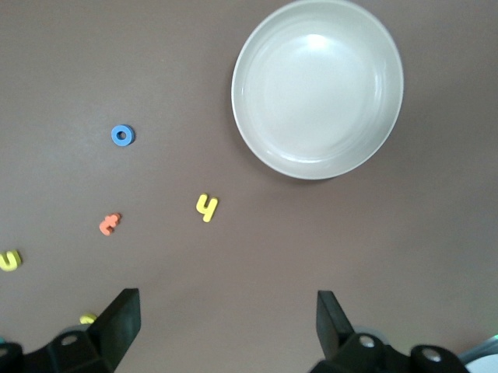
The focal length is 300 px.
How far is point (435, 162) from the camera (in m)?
0.39
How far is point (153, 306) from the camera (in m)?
0.43
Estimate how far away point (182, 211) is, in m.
0.40
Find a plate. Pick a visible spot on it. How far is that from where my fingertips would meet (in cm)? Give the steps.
Where the fingertips would meet: at (231, 297), depth ≈ 16.4 cm
Plate: at (317, 81), depth ≈ 35.8 cm
Forward = object depth - fingertip depth = 35.8 - 16.4 = 19.4 cm
Right of the fingertips ≈ 9.0 cm
Down from the fingertips ≈ -18.7 cm
Straight-line distance = sqrt(forward^2 + right^2 + down^2) = sqrt(19.4^2 + 9.0^2 + (-18.7)^2) = 28.4 cm
